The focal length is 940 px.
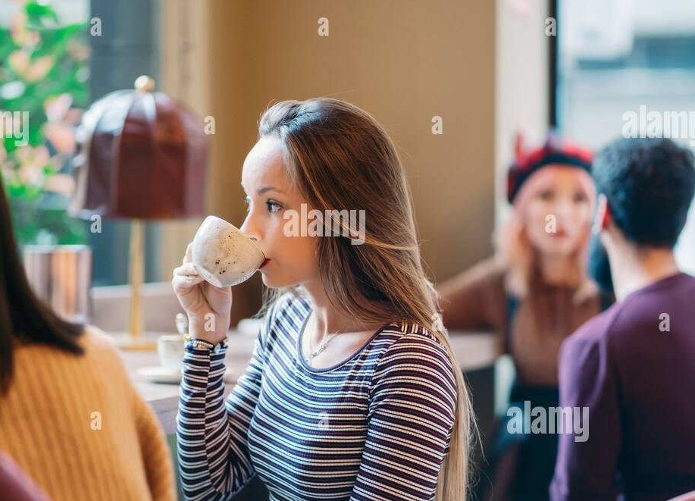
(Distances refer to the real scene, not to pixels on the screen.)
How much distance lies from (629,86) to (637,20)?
2.32 ft

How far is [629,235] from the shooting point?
1555 mm

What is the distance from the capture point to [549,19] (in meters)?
2.83

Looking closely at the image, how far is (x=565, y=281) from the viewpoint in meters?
2.31

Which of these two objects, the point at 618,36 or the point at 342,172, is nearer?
the point at 342,172

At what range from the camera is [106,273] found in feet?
7.87

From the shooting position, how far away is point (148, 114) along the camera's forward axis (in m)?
1.85

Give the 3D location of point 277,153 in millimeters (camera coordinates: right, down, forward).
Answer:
(-82, -113, 1095)

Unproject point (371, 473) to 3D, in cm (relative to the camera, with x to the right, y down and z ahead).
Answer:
(3, 25, 104)

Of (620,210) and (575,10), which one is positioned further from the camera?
(575,10)

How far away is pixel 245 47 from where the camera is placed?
240cm

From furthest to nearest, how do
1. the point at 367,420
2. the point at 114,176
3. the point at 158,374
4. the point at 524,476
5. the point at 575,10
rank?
the point at 575,10, the point at 524,476, the point at 114,176, the point at 158,374, the point at 367,420

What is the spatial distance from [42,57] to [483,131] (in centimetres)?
111

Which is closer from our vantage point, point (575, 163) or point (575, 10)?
point (575, 163)

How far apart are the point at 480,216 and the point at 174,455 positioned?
1.00 m

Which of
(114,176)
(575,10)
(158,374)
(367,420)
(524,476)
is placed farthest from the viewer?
(575,10)

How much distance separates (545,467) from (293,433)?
48.3 inches

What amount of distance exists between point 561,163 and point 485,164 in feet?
0.68

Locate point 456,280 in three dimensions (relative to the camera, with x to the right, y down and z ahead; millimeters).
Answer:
(284, 79, 2450)

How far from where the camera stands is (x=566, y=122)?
2973 mm

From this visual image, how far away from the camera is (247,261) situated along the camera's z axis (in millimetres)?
1087

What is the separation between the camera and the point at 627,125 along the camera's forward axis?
1.90 meters

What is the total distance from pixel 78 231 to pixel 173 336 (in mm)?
871
